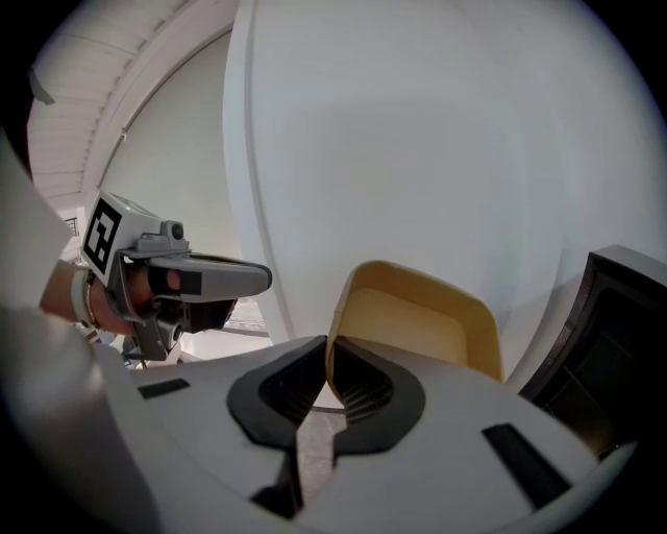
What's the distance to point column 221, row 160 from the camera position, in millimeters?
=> I'd estimate 600 millimeters.
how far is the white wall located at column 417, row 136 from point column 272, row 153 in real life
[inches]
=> Somewhere around 16.1 inches.
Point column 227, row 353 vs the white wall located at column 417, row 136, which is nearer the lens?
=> The white wall located at column 417, row 136, by the look of it.
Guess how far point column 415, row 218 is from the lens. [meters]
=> I'd estimate 0.391 meters.
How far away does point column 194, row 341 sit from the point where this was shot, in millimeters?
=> It's roughly 1013 millimeters from the lens.
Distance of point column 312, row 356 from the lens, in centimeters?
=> Estimated at 8.8 centimeters.
